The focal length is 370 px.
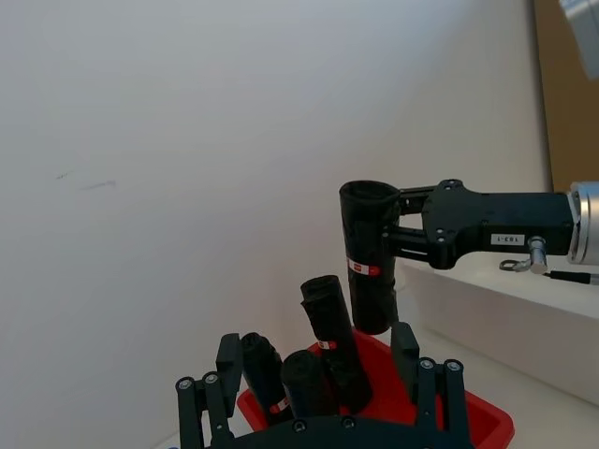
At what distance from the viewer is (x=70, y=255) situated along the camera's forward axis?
43.1 centimetres

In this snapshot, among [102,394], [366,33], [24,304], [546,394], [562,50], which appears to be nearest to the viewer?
[546,394]

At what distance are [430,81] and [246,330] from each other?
1.691ft

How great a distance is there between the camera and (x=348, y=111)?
0.577m

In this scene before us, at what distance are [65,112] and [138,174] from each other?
0.102 meters

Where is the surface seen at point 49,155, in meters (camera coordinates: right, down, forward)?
(-0.285, -0.072, 0.413)

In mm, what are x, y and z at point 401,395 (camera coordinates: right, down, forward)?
(116, 205, 427)

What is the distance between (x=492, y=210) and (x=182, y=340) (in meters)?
0.418

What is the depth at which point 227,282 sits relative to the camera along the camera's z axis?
20.50 inches

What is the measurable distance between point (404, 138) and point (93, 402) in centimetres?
59.5

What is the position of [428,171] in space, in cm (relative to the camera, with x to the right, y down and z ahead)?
(22.7, -8.5, 65.9)

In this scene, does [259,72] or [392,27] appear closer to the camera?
[259,72]

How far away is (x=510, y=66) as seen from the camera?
0.716 metres

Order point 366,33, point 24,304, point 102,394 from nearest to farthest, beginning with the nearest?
point 24,304
point 102,394
point 366,33

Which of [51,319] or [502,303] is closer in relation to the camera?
[502,303]

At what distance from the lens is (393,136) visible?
24.37 inches

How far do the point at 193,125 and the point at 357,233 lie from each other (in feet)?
0.973

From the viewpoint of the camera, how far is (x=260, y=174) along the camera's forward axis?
526 millimetres

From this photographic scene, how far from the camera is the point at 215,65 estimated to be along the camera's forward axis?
0.483m

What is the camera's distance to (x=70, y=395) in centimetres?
44.3

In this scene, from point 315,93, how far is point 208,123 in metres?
0.169

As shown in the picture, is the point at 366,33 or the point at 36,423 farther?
the point at 366,33

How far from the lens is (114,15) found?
42.7 centimetres
